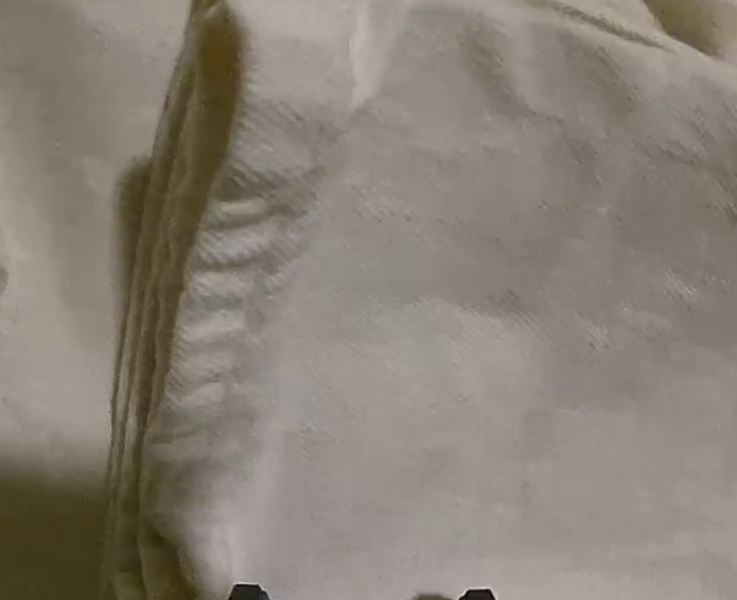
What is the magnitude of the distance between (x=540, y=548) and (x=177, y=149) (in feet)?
0.329

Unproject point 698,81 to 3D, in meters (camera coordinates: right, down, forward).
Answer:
(0.068, -0.049, 0.119)

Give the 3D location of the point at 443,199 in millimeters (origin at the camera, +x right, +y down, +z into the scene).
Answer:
(13, -18, 114)

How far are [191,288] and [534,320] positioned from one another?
62 millimetres

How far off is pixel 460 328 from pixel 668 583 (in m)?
0.079

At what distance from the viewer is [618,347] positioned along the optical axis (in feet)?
0.408

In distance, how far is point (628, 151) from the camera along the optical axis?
0.397 ft

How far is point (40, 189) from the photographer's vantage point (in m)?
0.105

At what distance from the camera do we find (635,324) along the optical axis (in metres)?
0.125

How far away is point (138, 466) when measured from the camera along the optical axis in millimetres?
101

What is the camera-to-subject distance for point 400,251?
11.2 centimetres

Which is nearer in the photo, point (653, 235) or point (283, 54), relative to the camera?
point (283, 54)

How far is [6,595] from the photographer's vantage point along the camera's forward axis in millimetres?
97

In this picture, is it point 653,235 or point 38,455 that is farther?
point 653,235

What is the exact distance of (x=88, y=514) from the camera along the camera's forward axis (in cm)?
10.3

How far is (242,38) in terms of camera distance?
0.095 metres

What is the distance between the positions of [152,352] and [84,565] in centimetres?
4.1

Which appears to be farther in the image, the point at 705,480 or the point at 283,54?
the point at 705,480

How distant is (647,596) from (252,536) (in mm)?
90

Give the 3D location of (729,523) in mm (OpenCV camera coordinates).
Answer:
(87, 49, 132)

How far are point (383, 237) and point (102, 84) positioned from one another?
2.33 inches
